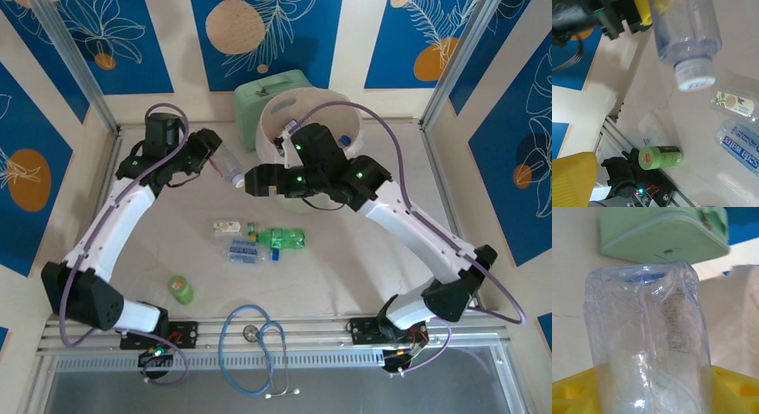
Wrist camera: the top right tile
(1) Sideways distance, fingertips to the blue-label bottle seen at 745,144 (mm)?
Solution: I'd say 113 mm right.
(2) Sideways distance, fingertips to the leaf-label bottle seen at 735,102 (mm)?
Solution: I'd say 102 mm right.
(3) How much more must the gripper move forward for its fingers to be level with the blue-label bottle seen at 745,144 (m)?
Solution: 0.19 m more.
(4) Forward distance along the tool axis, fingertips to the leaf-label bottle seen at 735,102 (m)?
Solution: Close to 0.24 m.
